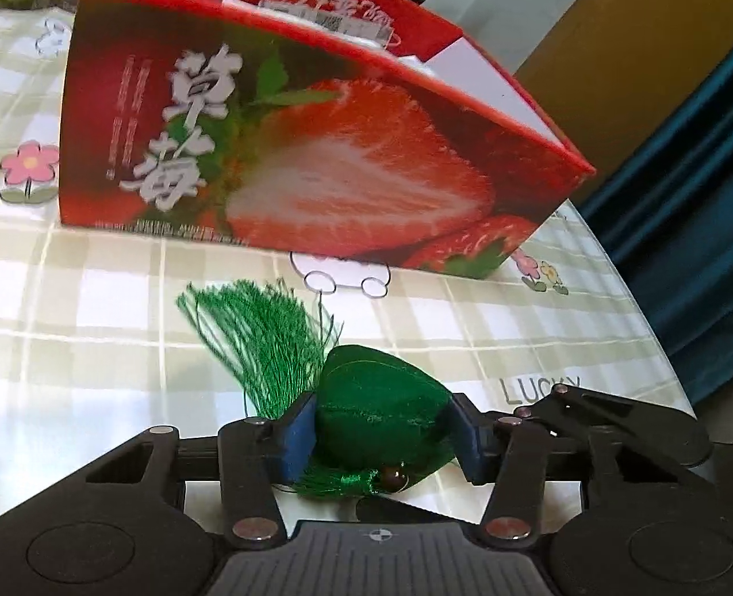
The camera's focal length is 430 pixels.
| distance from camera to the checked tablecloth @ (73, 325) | 16.1 centimeters |
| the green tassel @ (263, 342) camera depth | 19.8 centimeters |
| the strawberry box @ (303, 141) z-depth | 18.7 centimeters |
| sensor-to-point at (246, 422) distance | 10.3 centimeters |
